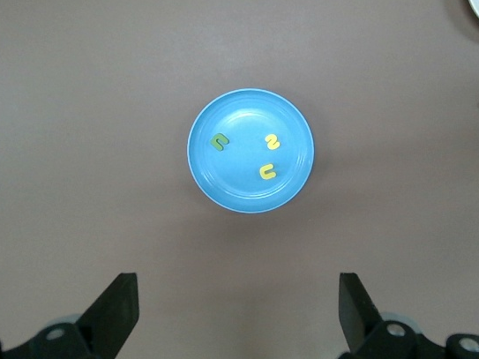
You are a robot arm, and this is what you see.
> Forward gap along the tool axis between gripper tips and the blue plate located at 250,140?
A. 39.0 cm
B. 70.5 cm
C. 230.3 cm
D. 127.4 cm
A
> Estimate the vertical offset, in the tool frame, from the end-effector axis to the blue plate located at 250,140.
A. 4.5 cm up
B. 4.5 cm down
A
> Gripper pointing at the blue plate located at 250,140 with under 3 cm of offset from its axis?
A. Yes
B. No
B
